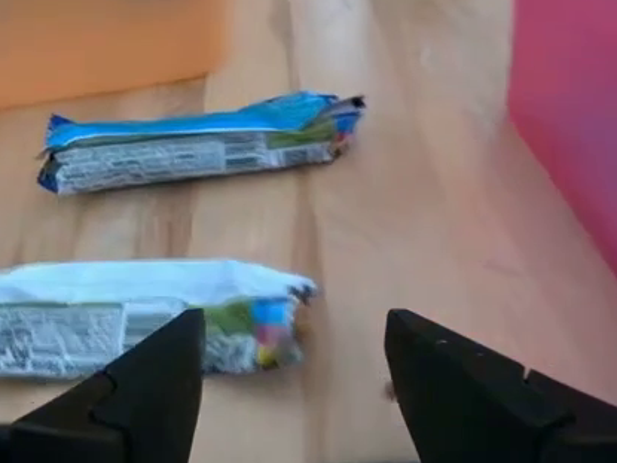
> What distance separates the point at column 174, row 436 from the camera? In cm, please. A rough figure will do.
8
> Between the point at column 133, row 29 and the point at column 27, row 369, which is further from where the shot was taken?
point at column 133, row 29
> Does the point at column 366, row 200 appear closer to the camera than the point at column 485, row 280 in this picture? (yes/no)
No.
